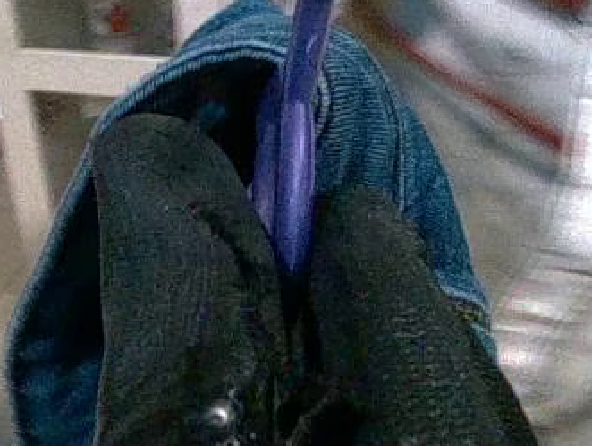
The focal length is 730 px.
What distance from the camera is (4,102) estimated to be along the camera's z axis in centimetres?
100.2

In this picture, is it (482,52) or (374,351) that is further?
(482,52)

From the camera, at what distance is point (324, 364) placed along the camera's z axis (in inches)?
2.67

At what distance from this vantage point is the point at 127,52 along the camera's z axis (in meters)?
0.974

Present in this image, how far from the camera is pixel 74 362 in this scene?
0.431ft

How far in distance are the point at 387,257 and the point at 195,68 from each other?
1.64 inches

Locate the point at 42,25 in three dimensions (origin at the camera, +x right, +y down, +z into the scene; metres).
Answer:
(-0.350, -0.270, 0.951)

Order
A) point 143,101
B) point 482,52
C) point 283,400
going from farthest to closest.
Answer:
point 482,52 → point 143,101 → point 283,400

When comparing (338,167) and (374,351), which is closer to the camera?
(374,351)

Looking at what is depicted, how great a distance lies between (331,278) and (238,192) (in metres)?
0.014

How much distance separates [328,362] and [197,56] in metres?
0.051

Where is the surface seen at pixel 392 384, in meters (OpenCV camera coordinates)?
(0.008, 0.013, 0.063)

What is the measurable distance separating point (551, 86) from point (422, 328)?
10.59 inches

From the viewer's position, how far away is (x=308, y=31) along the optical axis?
0.080 metres

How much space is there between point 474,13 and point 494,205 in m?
0.098

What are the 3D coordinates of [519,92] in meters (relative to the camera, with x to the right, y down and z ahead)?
(0.098, -0.058, 0.326)

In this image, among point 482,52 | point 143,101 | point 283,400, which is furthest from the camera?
point 482,52

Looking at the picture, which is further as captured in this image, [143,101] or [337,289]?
[143,101]

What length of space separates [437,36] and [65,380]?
0.265 metres

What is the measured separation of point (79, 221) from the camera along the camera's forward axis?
0.381 feet

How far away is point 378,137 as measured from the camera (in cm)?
11.3

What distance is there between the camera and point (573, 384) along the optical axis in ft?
0.985

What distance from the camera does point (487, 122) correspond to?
350mm
